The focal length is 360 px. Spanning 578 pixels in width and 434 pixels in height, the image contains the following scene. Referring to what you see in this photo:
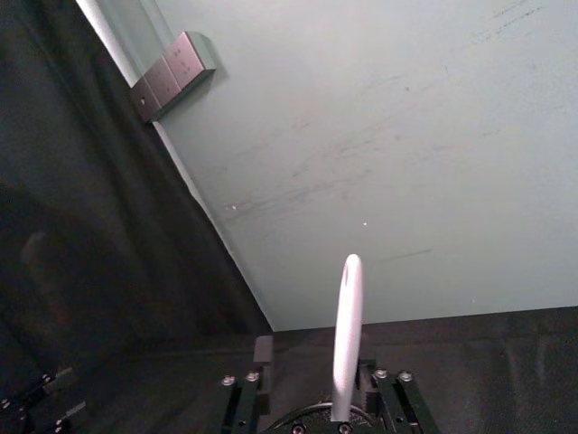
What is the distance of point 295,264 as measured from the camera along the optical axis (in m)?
0.887

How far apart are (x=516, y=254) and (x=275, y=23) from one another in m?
0.610

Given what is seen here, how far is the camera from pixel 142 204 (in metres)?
0.904

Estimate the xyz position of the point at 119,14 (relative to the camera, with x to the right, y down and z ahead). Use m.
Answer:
(-0.409, -0.495, 0.855)

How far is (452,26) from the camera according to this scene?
0.537m

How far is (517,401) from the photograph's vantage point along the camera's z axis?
271mm

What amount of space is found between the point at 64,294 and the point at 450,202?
2.768 feet

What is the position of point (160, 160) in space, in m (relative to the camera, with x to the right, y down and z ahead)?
(-0.332, -0.149, 0.922)

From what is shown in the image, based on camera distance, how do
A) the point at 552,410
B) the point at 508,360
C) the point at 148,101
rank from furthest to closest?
the point at 148,101 > the point at 508,360 > the point at 552,410

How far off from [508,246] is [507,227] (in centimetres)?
3.6

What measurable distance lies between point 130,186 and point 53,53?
348 millimetres

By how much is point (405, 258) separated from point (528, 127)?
31.7cm

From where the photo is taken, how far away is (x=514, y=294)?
64.7 centimetres

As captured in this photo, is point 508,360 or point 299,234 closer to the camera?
point 508,360

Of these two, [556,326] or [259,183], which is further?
[259,183]

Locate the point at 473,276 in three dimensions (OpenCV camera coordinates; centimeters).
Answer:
(35.2, 11.1, 67.1)

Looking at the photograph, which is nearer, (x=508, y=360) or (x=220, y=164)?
(x=508, y=360)

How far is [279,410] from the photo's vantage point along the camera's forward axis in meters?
0.383

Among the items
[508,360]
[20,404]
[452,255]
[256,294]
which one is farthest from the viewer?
[256,294]

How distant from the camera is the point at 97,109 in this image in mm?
875

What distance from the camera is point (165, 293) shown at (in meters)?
0.919

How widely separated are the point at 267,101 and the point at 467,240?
18.88 inches

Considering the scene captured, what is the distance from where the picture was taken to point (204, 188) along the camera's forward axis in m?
0.950
